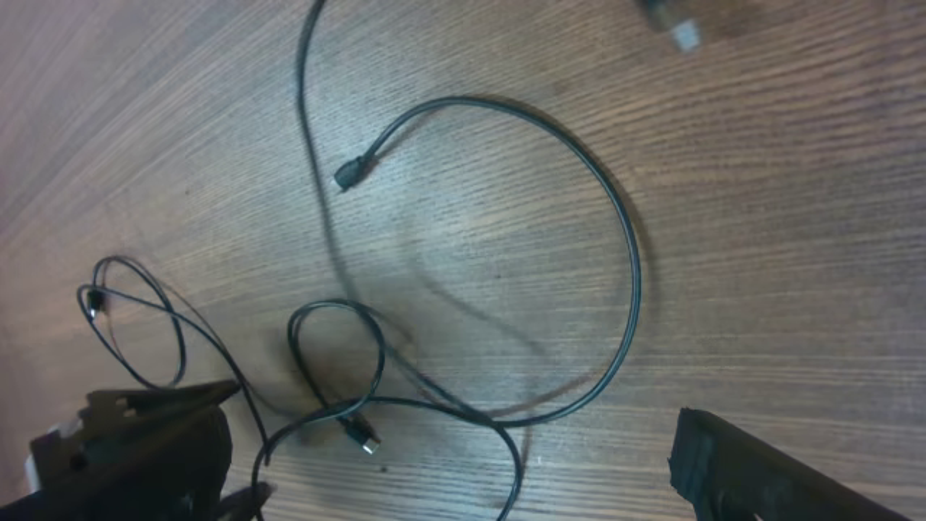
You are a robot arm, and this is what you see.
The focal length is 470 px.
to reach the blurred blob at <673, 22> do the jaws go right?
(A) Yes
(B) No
A
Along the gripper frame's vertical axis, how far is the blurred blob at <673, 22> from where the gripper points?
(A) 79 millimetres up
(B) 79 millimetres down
A
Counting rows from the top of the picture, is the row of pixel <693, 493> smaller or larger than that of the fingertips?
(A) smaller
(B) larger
B
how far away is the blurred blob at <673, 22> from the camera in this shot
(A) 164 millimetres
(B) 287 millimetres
A
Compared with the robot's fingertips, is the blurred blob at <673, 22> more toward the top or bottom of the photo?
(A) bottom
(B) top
B
